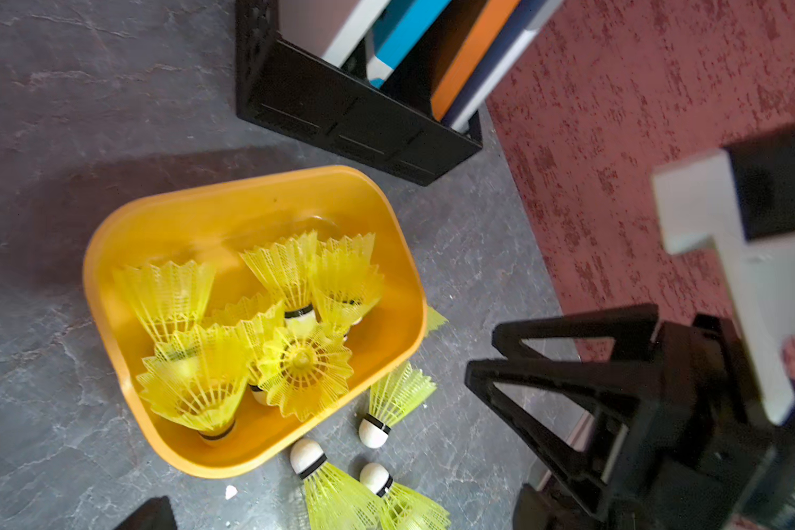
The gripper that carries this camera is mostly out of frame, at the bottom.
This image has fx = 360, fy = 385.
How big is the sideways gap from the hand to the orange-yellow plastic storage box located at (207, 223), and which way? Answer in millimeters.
103 millimeters to the left
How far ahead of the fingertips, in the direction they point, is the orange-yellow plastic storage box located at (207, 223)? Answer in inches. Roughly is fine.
~8 inches
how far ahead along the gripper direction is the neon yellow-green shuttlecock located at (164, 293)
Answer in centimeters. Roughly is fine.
~14 centimeters
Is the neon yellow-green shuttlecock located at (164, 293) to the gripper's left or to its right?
left
